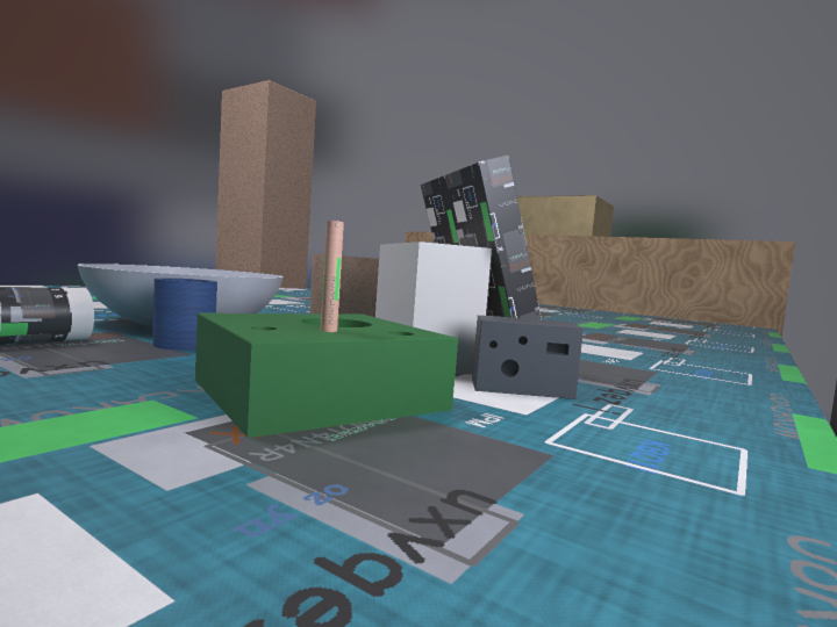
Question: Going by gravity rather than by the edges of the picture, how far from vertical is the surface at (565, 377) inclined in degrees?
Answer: 0

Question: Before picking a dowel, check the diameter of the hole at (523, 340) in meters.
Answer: 0.006

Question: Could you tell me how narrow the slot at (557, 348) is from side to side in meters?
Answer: 0.008

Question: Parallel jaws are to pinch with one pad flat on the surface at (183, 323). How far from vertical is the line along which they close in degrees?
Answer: 89

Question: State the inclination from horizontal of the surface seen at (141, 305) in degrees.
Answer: 48

